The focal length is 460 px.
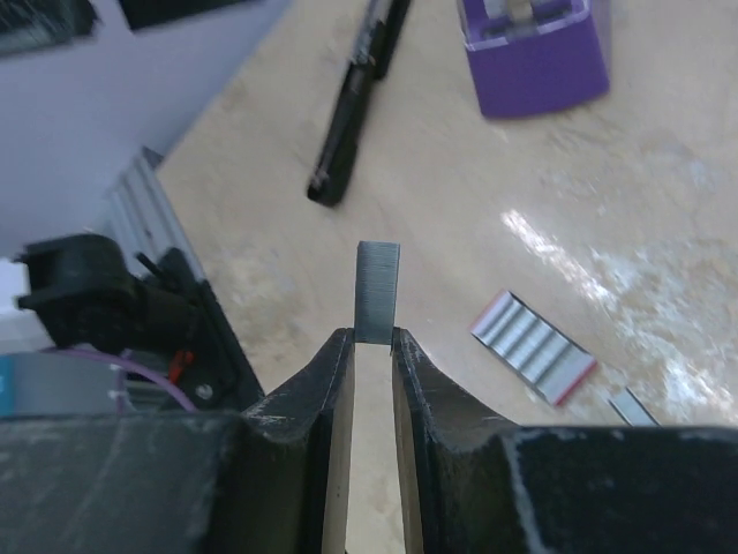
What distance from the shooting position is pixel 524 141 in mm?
343

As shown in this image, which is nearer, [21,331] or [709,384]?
[709,384]

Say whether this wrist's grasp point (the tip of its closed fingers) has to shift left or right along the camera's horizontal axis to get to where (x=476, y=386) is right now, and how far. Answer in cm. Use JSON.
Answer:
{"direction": "right", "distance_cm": 6.9}

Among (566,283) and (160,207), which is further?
(160,207)

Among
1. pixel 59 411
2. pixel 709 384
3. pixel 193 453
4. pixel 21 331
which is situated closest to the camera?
pixel 193 453

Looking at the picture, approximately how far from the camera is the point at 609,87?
0.321 m

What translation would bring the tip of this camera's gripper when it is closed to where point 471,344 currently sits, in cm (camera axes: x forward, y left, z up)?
(17.2, -6.7, -2.5)

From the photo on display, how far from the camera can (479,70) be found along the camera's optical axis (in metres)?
0.320

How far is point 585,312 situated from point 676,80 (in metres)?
0.169

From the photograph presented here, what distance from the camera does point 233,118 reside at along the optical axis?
0.543m

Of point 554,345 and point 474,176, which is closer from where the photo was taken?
point 554,345

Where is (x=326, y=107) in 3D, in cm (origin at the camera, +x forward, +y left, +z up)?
(46.5, 5.3, 18.1)

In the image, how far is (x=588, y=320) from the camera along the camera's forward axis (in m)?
0.287

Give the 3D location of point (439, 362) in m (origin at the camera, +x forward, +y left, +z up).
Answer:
(0.328, -0.045, -0.057)

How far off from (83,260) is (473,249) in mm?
305

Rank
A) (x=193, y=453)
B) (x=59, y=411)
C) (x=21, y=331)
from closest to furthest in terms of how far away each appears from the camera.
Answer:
(x=193, y=453) → (x=21, y=331) → (x=59, y=411)

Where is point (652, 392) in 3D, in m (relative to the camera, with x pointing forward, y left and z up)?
(0.259, -0.158, -0.063)

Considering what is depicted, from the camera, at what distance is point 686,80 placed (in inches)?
11.69

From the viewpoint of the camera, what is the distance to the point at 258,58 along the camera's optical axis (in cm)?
55.2

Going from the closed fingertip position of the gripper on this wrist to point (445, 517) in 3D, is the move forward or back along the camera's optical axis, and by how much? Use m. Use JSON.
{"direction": "back", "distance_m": 0.095}

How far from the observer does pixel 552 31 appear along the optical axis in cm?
28.0

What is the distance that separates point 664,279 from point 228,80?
571mm

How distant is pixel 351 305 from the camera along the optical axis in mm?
381

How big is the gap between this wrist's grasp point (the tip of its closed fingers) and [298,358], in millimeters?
258

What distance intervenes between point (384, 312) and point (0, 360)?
72.2 cm

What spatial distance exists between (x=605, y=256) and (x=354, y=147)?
236 mm

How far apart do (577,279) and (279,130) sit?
34.9 centimetres
